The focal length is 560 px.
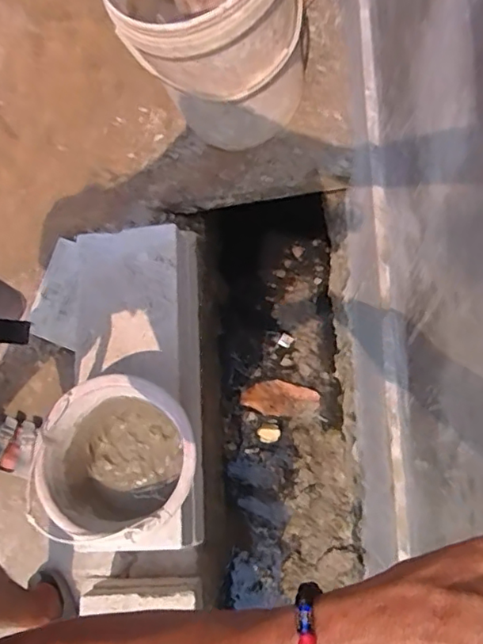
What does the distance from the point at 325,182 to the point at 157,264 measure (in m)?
0.369

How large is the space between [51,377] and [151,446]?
40.0 centimetres

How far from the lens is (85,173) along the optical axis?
4.162 ft

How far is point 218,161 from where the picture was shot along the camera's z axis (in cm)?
121.9

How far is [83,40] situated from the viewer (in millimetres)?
1295

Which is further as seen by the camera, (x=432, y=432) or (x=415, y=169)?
(x=415, y=169)

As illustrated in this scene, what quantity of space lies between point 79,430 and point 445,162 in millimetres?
641

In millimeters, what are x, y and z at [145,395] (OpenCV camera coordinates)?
(-144, 117, 834)

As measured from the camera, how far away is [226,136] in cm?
117.6

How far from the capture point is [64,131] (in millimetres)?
1285

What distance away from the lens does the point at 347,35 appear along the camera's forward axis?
1.209 m

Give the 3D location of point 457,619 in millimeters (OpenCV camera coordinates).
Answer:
(87, 121, 211)

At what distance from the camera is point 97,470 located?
907 mm

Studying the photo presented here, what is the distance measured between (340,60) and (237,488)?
974mm

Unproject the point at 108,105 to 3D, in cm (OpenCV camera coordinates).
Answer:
(-28.3, -44.0, 128.2)

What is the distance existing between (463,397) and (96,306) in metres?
0.670

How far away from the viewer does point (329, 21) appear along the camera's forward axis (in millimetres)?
1245

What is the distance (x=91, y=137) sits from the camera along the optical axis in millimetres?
1277

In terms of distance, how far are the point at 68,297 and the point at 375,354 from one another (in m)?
0.652
